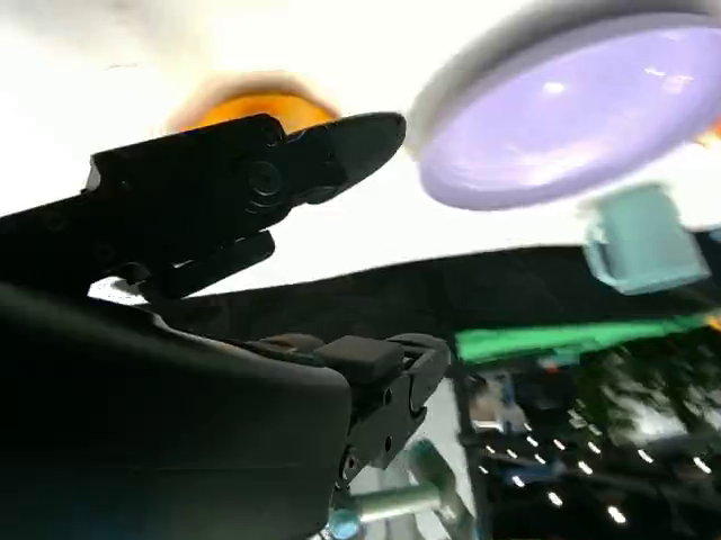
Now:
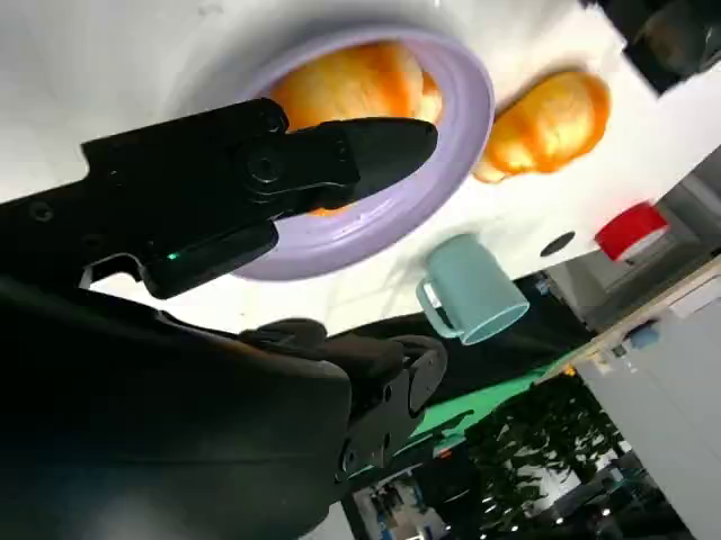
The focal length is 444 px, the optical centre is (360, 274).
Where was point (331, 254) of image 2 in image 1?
[518, 192]
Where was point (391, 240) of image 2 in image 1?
[579, 188]
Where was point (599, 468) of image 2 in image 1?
[715, 427]
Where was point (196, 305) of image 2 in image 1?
[390, 211]
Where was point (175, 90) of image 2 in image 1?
[443, 60]
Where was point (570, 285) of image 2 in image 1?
out of view
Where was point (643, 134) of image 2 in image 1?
out of view
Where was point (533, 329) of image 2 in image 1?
hidden
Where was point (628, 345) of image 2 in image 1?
out of view
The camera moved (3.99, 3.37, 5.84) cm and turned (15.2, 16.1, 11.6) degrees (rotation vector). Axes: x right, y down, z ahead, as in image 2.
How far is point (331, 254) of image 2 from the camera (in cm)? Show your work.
Same point in image 1: (518, 192)
Lens distortion: small
With the camera's turn undone = (518, 192) rotated by (-15.2, -16.1, -11.6) degrees = (379, 296)
Shift in x = 379 - 331 = 48 px
Pixels from centre = 379 - 360 = 19 px
Depth = (focal length * move right - pixels from centre * move ahead) / shift = (444 * 3.99 - 19 * 5.84) / 48 = (1771.56 - 110.96) / 48 = 1660.6 / 48 = 34.6 cm
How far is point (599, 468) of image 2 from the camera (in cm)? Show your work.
Same point in image 1: (715, 427)
Lens distortion: small
With the camera's turn undone = (715, 427) rotated by (-15.2, -16.1, -11.6) degrees = (600, 471)
Shift in y = 471 - 468 = 3 px, too small to triangulate
Depth by eye ~ 387.7 cm
